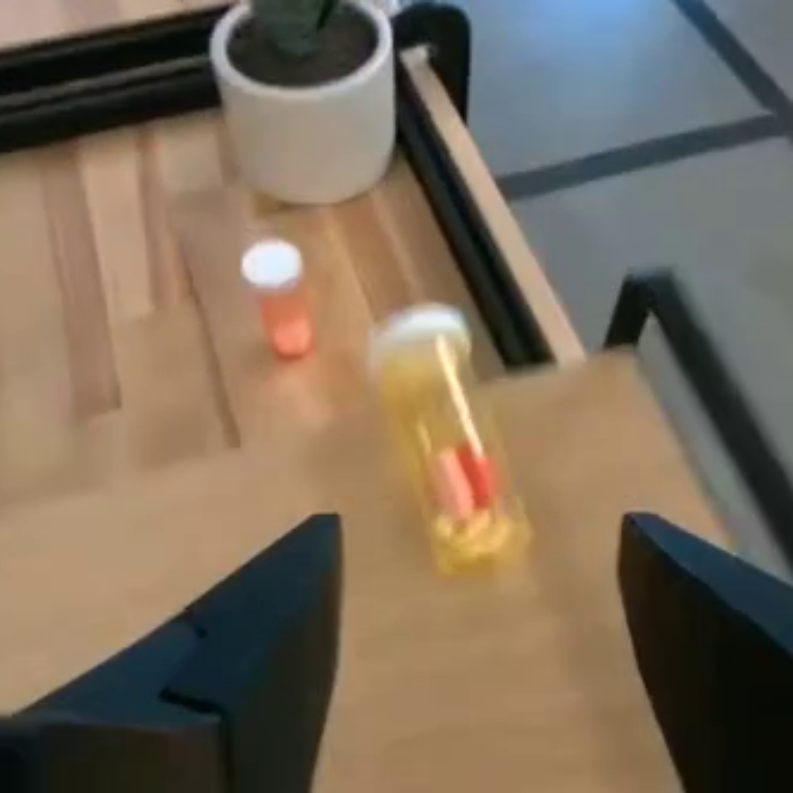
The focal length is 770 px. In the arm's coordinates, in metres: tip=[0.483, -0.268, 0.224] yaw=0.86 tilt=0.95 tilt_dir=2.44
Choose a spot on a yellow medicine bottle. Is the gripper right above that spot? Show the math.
Yellow medicine bottle: at (453, 453)
Spot straight below the gripper: (464, 701)
Offset right in the image ≈ -0.002 m
Offset up in the image ≈ 0.058 m
Image right, in the arm's axes = (cos(yaw), sin(yaw)) = (cos(0.86), sin(0.86)) = (0.652, 0.758)
Image up, in the arm's axes = (-sin(yaw), cos(yaw)) = (-0.758, 0.652)
Move = offset right × image right + offset up × image up = -0.002 × (0.652, 0.758) + 0.058 × (-0.758, 0.652) = (-0.045, 0.036) m
New position = tip + move = (0.483, -0.268) + (-0.045, 0.036) = (0.438, -0.232) m
Length of the move = √((-0.045)² + 0.036²) = 0.058 m
Lined up (within 0.02 m)? 0.058 ≥ 0.02, so no
